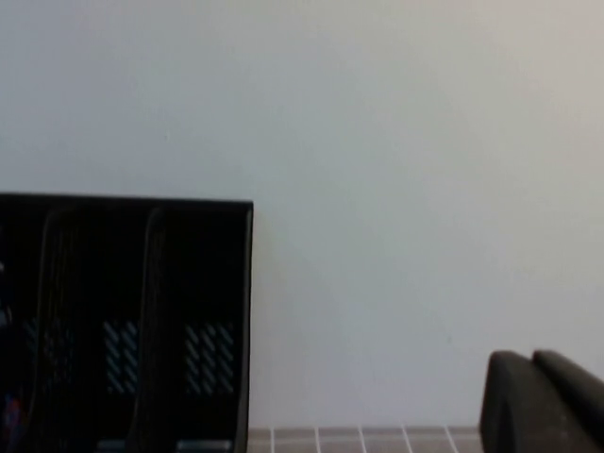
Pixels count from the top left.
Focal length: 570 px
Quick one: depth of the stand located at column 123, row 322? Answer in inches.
22.2 in.
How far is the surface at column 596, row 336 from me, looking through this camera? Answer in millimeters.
632 mm.
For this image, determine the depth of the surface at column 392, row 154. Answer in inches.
22.5 in.
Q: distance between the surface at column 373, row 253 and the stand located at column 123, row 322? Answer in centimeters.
25.9 cm.
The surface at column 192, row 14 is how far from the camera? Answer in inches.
21.1 in.
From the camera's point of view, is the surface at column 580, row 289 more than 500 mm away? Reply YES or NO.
YES.
